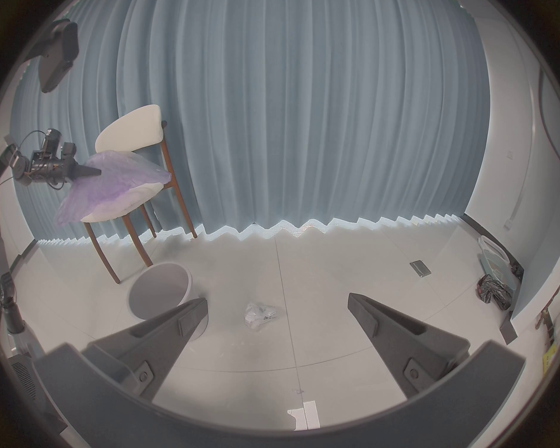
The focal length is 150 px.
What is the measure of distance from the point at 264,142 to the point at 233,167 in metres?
0.20

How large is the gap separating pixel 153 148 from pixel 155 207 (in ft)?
1.24

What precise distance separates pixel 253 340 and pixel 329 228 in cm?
81.2

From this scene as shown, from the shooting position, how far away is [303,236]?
0.96 meters

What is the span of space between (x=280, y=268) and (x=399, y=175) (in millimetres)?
1004

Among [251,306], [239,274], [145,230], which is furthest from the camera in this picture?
[145,230]

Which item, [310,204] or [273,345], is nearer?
[273,345]

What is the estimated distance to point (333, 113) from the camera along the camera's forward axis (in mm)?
678

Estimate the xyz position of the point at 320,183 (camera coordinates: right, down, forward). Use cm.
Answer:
(24.0, -23.7, 87.4)

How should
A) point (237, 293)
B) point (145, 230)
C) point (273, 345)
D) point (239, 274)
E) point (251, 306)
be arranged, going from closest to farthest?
point (273, 345), point (251, 306), point (237, 293), point (239, 274), point (145, 230)

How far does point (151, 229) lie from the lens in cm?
88.7

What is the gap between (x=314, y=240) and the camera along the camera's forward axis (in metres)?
0.93

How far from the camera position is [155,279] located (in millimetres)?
440

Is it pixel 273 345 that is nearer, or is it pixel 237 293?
pixel 273 345

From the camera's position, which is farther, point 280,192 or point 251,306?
point 280,192

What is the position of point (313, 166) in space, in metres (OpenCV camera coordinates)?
(0.179, -0.311, 0.792)

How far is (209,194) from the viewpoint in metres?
0.84

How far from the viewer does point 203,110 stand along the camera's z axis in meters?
0.61

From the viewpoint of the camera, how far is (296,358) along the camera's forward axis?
407 mm

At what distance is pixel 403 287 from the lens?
59.9 cm

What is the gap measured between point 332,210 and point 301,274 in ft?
1.55

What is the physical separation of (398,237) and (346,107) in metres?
0.90

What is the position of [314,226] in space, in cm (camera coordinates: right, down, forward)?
(24.2, 1.6, 105.1)
